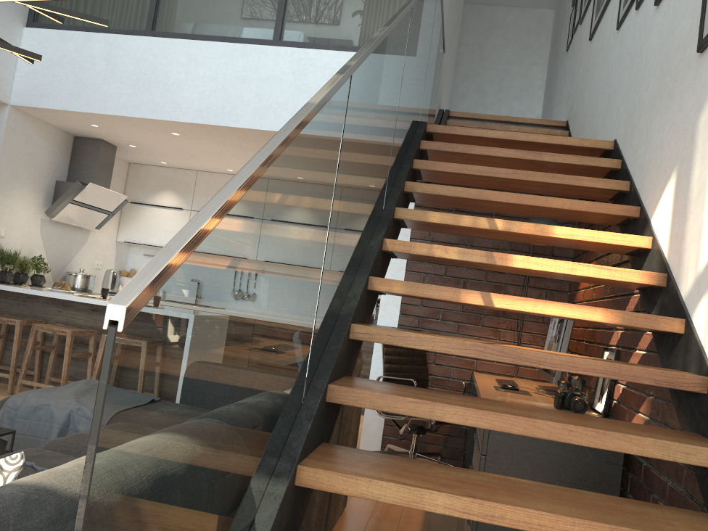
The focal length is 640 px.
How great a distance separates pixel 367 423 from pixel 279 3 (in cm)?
345

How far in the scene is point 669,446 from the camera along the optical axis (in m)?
1.69

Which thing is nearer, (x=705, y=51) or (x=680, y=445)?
(x=680, y=445)

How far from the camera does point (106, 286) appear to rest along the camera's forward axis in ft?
23.4

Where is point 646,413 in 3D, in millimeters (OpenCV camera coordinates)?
(1140, 577, 2512)

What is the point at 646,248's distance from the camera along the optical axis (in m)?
2.70

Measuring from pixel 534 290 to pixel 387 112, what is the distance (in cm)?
261

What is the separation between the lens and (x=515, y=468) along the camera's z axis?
2.58 metres

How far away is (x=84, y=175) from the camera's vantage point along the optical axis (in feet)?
21.2

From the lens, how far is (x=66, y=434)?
3084 millimetres

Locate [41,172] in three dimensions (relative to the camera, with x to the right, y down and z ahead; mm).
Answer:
(-2970, -886, 6102)

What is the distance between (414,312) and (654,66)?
242cm

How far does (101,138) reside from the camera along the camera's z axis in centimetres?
646

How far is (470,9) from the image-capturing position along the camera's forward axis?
918cm

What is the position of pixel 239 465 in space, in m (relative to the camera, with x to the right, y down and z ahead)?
(-0.23, 0.40, 1.27)

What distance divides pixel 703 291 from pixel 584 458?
33.3 inches

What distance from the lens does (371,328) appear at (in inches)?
82.4

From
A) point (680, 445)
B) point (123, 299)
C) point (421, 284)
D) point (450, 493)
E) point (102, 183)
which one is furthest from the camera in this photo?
point (102, 183)

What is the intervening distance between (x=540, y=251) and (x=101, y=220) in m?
4.64

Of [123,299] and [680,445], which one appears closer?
[123,299]

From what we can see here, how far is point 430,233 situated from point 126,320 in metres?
4.25

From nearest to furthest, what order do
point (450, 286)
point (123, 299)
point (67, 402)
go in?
1. point (123, 299)
2. point (67, 402)
3. point (450, 286)

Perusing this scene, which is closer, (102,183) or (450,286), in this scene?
(450,286)
